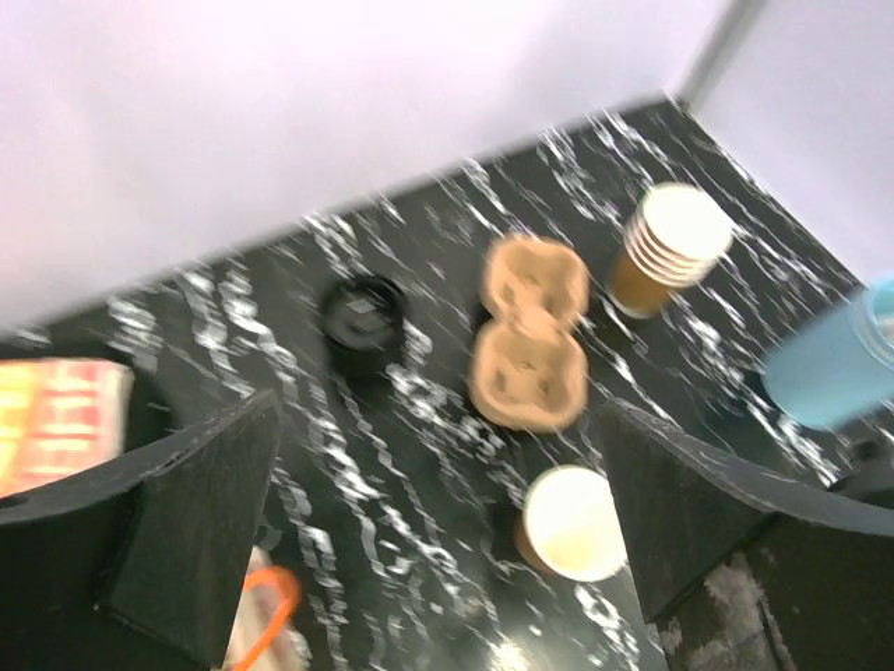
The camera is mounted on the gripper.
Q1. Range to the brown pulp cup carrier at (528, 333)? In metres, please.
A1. 0.553 m

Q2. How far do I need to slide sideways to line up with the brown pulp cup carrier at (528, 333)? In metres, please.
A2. 0.081 m right

